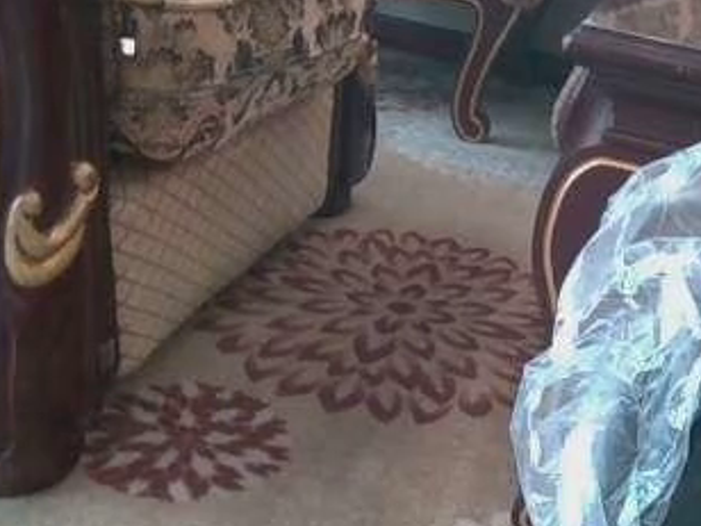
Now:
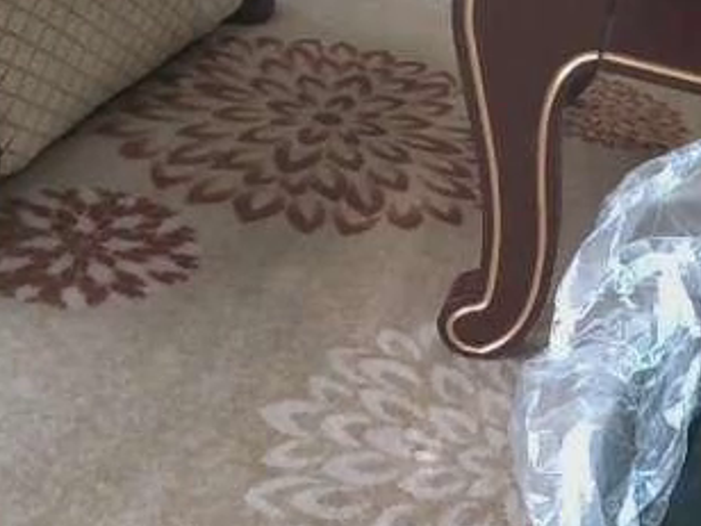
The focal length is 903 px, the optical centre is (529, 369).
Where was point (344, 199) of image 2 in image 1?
[419, 387]
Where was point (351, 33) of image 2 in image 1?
[420, 222]
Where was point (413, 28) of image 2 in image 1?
[476, 215]
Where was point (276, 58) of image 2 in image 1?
[352, 249]
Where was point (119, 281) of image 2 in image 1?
[219, 474]
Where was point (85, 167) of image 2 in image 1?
[187, 362]
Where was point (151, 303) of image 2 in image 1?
[248, 496]
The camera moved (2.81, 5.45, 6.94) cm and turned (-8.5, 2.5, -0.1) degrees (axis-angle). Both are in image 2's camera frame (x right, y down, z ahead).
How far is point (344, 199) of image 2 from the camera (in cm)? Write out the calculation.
In image 1: (419, 387)
Lens distortion: small
Corrected for the turn = (419, 387) rotated by (8.5, -2.5, 0.1) degrees = (378, 252)
Shift in y = 252 − 199 = 53 px
Pixels from centre = 252 − 369 = -117 px
Depth = (focal length × move down − pixels from centre × move ahead) / shift = (903 × 5.45 − (-117) × 6.94) / 53 = (4921.35 − (-811.98)) / 53 = 5733.33 / 53 = 108.2 cm
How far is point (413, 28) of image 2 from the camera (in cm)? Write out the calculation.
In image 1: (476, 215)
Lens distortion: small
Corrected for the turn = (476, 215) rotated by (8.5, -2.5, 0.1) degrees = (434, 72)
Shift in y = 72 − 28 = 44 px
Pixels from centre = 72 − 369 = -297 px
Depth = (focal length × move down − pixels from centre × move ahead) / shift = (903 × 5.45 − (-297) × 6.94) / 44 = (4921.35 − (-2061.18)) / 44 = 6982.53 / 44 = 158.7 cm
